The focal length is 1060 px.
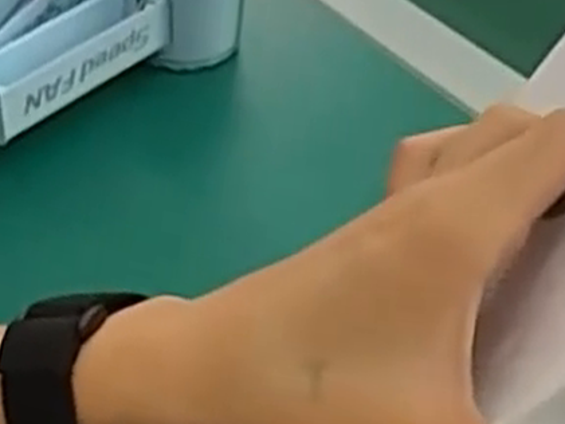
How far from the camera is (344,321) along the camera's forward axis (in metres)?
0.25

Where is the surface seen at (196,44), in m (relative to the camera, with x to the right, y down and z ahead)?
(-0.040, -0.077, 0.489)

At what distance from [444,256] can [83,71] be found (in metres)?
0.25

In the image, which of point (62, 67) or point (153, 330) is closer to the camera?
point (153, 330)

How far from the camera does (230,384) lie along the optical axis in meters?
0.25

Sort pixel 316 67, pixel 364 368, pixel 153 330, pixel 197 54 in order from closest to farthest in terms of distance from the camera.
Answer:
pixel 364 368, pixel 153 330, pixel 197 54, pixel 316 67

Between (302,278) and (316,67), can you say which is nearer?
(302,278)

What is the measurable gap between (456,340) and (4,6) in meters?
0.32

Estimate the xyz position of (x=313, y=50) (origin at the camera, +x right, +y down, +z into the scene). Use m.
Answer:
(0.016, -0.082, 0.545)

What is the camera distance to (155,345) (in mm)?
261

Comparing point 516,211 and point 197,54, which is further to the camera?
point 197,54

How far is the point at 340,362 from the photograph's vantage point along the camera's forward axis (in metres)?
0.24

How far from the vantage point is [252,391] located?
246 millimetres

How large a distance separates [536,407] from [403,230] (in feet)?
0.16

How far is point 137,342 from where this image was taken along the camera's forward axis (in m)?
0.27

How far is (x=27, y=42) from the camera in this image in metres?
0.44

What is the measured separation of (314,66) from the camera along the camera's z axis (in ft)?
1.78

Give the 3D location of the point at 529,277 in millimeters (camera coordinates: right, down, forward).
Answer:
(57, 15, 263)

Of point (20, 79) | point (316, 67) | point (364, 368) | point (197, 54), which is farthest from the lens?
point (316, 67)

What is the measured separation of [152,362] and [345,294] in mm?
50

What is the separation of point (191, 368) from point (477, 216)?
0.244 feet

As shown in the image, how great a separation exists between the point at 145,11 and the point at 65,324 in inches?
9.13

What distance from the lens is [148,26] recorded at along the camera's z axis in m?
0.47
